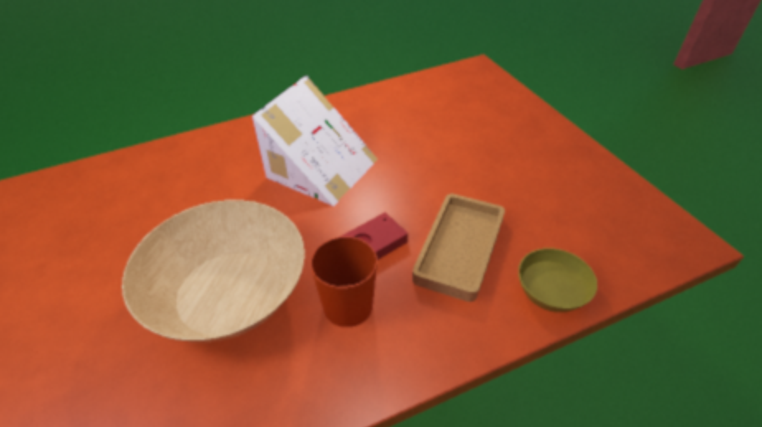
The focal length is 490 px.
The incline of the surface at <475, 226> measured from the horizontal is 0 degrees.
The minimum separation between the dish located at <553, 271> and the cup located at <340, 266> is 8.2 inches.
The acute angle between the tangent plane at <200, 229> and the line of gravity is 35 degrees.
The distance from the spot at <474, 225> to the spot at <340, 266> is 9.5 inches.
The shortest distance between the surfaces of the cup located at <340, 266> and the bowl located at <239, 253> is 0.7 inches.
